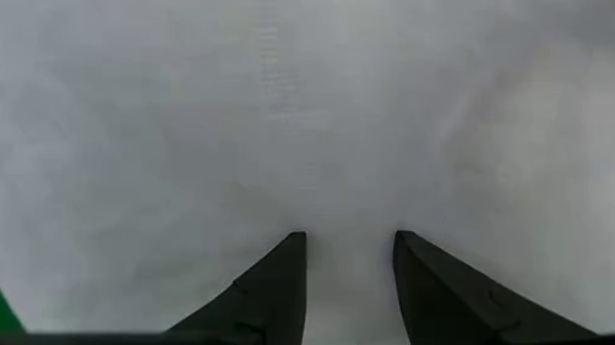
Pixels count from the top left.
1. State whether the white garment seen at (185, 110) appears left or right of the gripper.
left
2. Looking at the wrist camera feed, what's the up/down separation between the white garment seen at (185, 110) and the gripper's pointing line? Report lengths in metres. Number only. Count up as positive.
+0.039
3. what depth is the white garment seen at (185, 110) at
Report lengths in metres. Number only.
0.098
